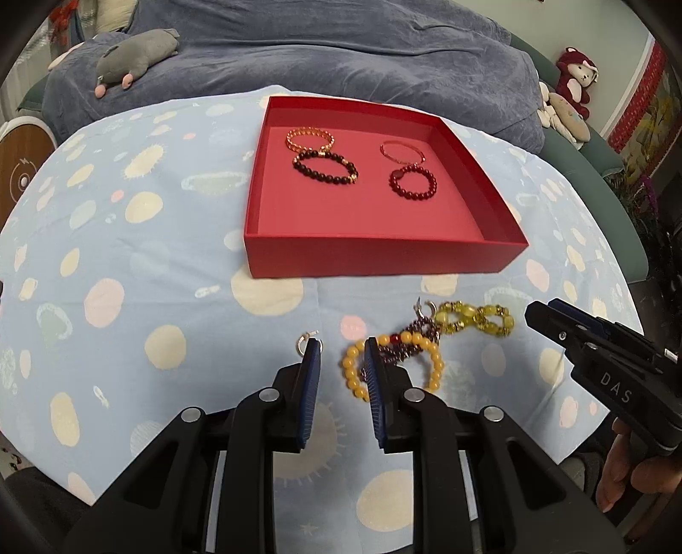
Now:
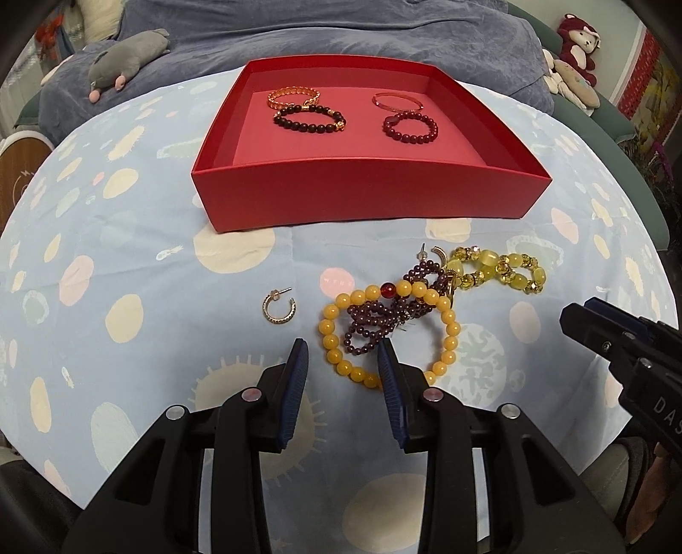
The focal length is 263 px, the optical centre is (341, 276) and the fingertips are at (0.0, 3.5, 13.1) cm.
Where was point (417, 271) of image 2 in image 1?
[415, 324]
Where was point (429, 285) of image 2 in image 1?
[423, 334]
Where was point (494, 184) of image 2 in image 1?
[479, 252]
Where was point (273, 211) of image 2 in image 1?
[303, 267]
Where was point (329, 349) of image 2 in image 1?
[349, 378]
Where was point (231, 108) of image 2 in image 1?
[263, 159]
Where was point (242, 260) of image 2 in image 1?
[278, 306]
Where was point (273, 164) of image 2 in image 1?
[309, 237]
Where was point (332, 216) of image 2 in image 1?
[349, 272]
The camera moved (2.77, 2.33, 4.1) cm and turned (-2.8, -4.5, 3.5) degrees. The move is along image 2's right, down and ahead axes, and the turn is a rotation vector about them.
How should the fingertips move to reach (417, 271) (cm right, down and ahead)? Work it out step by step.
Match in image 1: (415, 324)
Lens distortion: small
Corrected for the turn = (415, 324) rotated by (2.8, 4.5, -3.5) degrees = (440, 307)
Disparity in y = 307 - 271 = 36 px
Pixels from centre = 307 - 276 = 31 px
Depth = (focal length * move down - pixels from centre * move ahead) / disparity = (263 * 2.33 - 31 * 4.1) / 36 = (612.79 - 127.1) / 36 = 485.69 / 36 = 13.5 cm
Right of the camera = (x - centre x) * depth / focal length = (417 - 341) * 13.5 / 263 = 3.9 cm
Down from the camera = (y - centre y) * depth / focal length = (271 - 276) * 13.5 / 263 = -0.3 cm
Offset = (right, down, depth) - fingertips = (3.9, -0.3, 13.5) - (0.0, 3.5, 13.1) = (3.9, -3.8, 0.4) cm
Would the fingertips close on that exact spot? no
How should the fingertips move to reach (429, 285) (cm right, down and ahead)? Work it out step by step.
Match in image 1: (423, 334)
Lens distortion: too large to triangulate
Depth by eye: about 13.8 cm
Right of the camera: about 4.8 cm
Down from the camera: about 0.5 cm
Offset = (right, down, depth) - fingertips = (4.8, 0.5, 13.8) - (0.0, 3.5, 13.1) = (4.8, -3.0, 0.7) cm
Would the fingertips close on that exact spot? no
